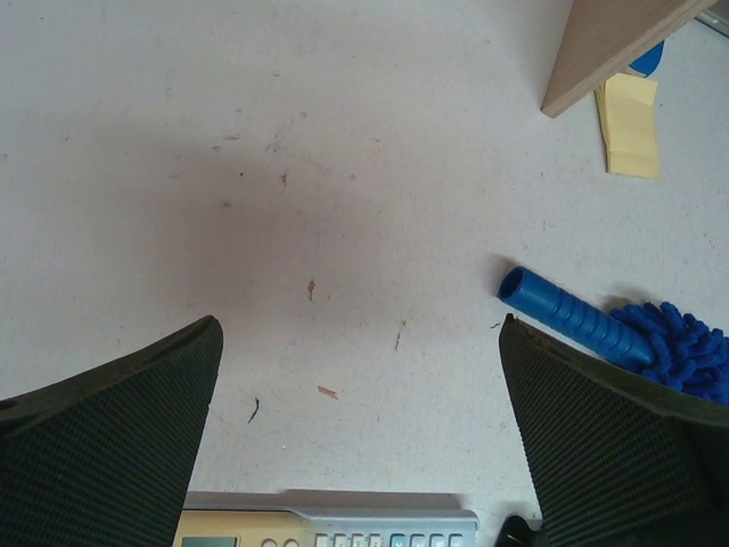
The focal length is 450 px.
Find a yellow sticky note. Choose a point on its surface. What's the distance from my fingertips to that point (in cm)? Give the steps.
Where the fingertips would meet: pixel (359, 326), depth ~ 14.9 cm
Yellow sticky note: pixel (627, 97), depth ~ 33.1 cm
Ahead = object depth - fingertip depth = 33.1 - 14.9 = 18.2 cm
Right of the fingertips ~ 19.7 cm
Down from the fingertips ~ -14.9 cm
Straight-line distance = sqrt(ahead**2 + right**2 + down**2) = sqrt(18.2**2 + 19.7**2 + (-14.9)**2) = 30.7 cm
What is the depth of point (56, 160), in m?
0.214
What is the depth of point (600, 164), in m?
0.323
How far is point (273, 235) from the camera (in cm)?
24.0
